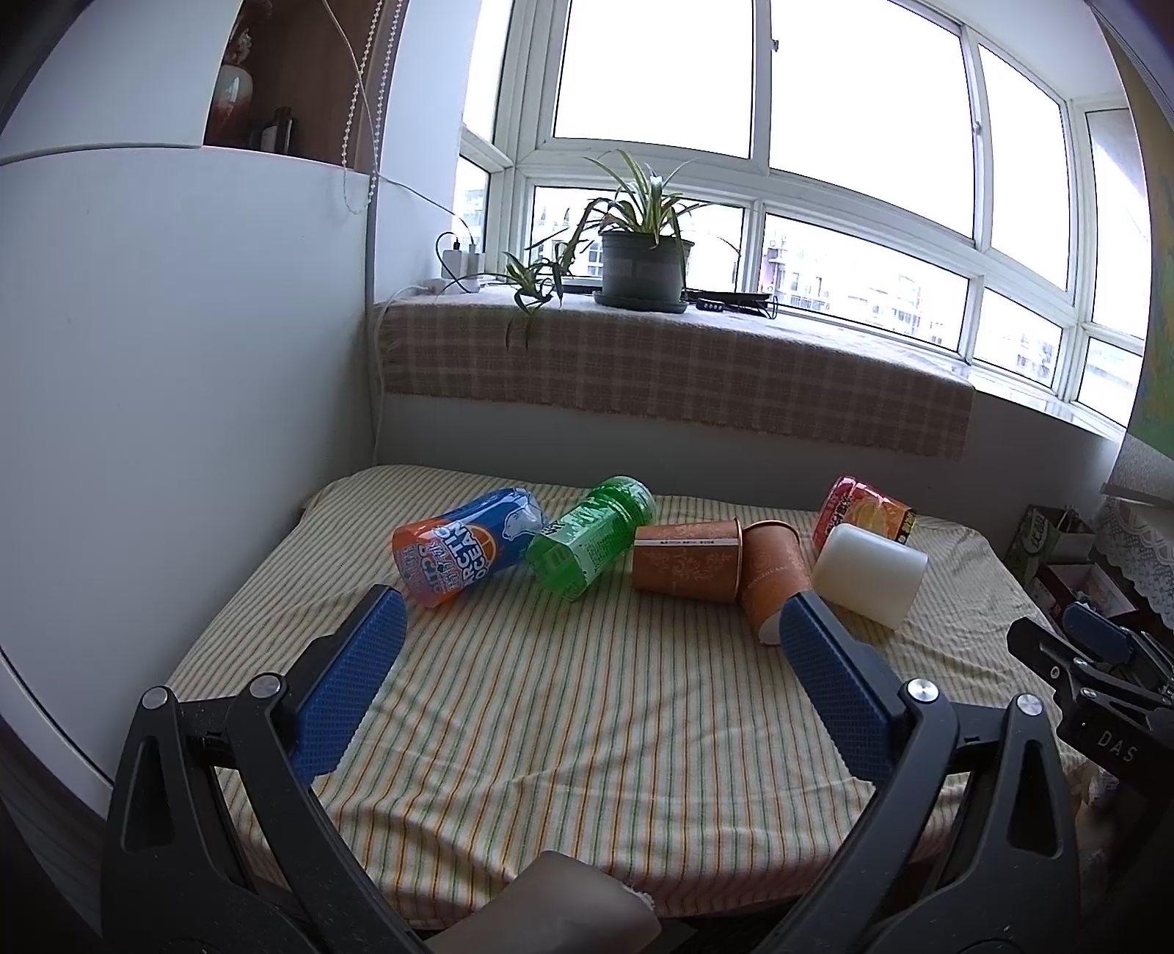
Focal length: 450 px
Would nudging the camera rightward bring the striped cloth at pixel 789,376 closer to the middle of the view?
yes
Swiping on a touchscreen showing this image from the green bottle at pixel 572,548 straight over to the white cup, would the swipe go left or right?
right
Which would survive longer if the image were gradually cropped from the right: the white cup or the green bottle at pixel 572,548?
the green bottle
